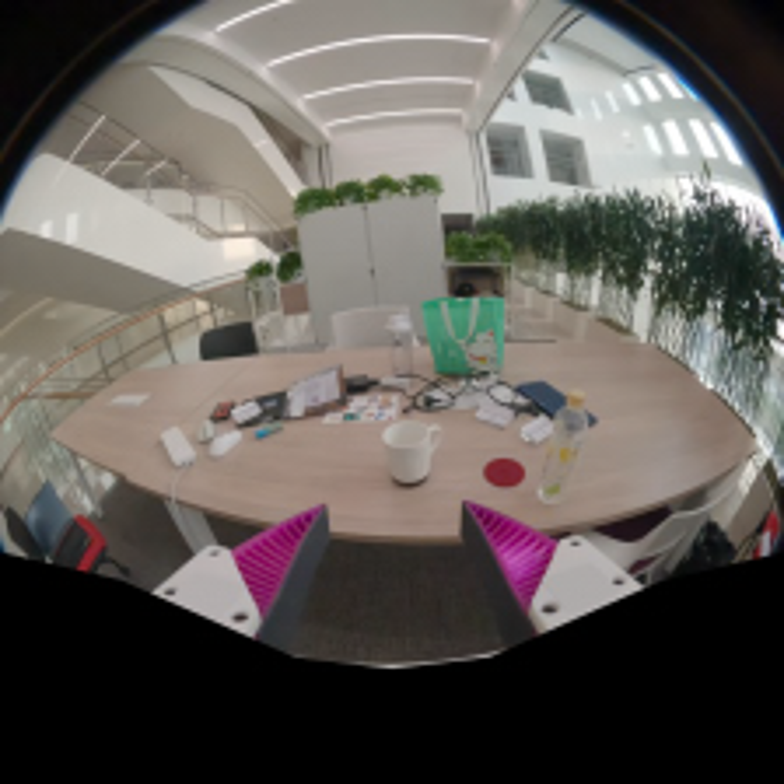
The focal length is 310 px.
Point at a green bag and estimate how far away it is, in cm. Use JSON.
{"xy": [467, 334], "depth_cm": 96.3}
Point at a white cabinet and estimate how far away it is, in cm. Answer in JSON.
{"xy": [372, 257], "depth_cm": 306.2}
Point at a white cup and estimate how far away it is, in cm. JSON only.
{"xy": [414, 453], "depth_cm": 56.1}
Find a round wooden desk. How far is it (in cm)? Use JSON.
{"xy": [351, 484], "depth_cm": 62.2}
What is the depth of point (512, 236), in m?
4.600
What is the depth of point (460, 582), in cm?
109.1
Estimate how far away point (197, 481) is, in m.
0.646
